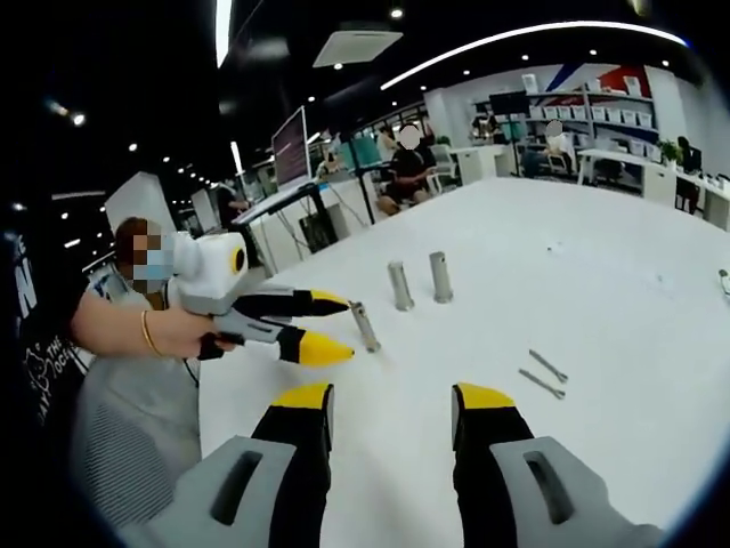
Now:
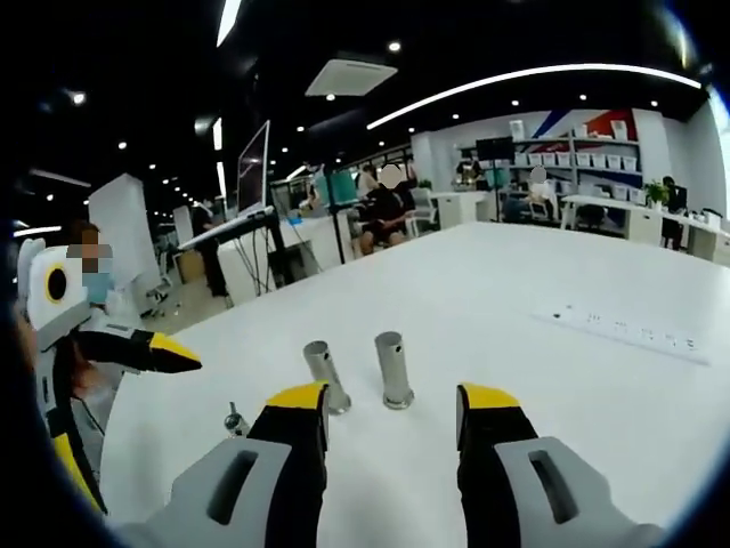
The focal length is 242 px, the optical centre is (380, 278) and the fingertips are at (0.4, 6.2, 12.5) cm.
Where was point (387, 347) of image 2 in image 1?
[434, 258]
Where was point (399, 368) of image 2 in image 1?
[442, 274]
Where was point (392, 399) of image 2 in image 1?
[439, 294]
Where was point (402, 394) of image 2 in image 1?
[445, 291]
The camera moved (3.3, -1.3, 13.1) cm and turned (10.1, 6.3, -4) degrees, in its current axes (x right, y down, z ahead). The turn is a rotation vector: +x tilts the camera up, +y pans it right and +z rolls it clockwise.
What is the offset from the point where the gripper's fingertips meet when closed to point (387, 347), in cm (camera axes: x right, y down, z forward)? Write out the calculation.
In image 1: (434, 258)
Lens distortion: small
Without the rotation = (434, 258) rotated by (-10.1, -6.3, 4) degrees = (406, 304)
Disparity in y = 304 − 347 = -43 px
Pixels from centre = 304 − 278 = 26 px
Depth = (focal length × move down − pixels from centre × move ahead) ÷ disparity = (242 × (-1.3) − 26 × 13.1) ÷ (-43) = (-314.6 − 340.6) ÷ (-43) = -655.2 ÷ (-43) = 15.2 cm
Right of the camera = (x − centre x) × depth ÷ focal length = (387 − 380) × 15.2 ÷ 242 = 0.4 cm
Down from the camera = (y − centre y) × depth ÷ focal length = (347 − 278) × 15.2 ÷ 242 = 4.3 cm
Offset = (right, down, depth) − fingertips = (0.4, 4.3, 15.2) − (0.4, 6.2, 12.5) = (0.0, -1.9, 2.7) cm
Between the fingers? no
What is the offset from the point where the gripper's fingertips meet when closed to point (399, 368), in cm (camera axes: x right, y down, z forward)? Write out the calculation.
In image 1: (442, 274)
Lens distortion: too large to triangulate
Depth ≈ 16.3 cm
Right of the camera ≈ 1.4 cm
Down from the camera ≈ 6.3 cm
Offset = (right, down, depth) − fingertips = (1.4, 6.3, 16.3) − (0.4, 6.2, 12.5) = (1.0, 0.1, 3.8) cm
Between the fingers? no
